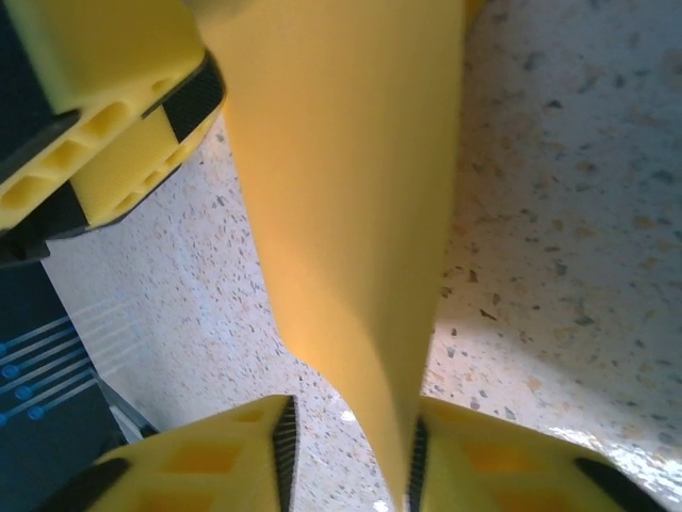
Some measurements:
### Estimate depth: point (622, 86). Measure in inches. Number only.
2.5

### which one is more distant point (224, 105) or point (442, 463)
point (224, 105)

### Camera-to-point (307, 20) range, in inches? Number only.
3.8

